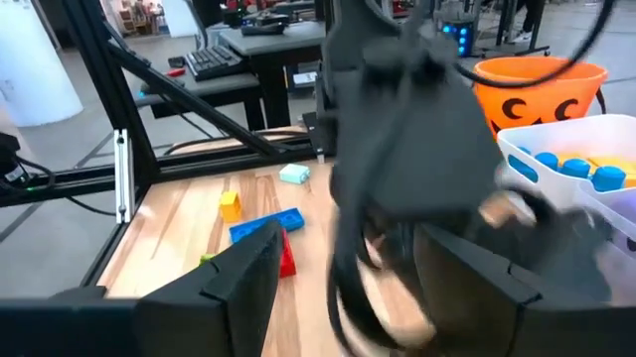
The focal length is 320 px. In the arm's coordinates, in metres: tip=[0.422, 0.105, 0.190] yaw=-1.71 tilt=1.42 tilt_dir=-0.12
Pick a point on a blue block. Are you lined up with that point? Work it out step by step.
Blue block: at (290, 217)
Going straight down, the gripper lands: below the picture
Gap right in the picture ≈ -0.070 m
Gap up in the picture ≈ 0.270 m
Picture right, in the arm's axes = (cos(yaw), sin(yaw)) = (cos(-1.71), sin(-1.71)) = (-0.139, -0.990)
Picture up, in the arm's axes = (-sin(yaw), cos(yaw)) = (0.990, -0.139)
Move = gap right × picture right + gap up × picture up = -0.070 × (-0.139, -0.990) + 0.270 × (0.990, -0.139) = (0.277, 0.032) m
New position = tip + move = (0.422, 0.105) + (0.277, 0.032) = (0.699, 0.137) m
Length of the move = √(0.277² + 0.032²) = 0.279 m
Lined up (within 0.02 m)? 0.279 ≥ 0.02, so no
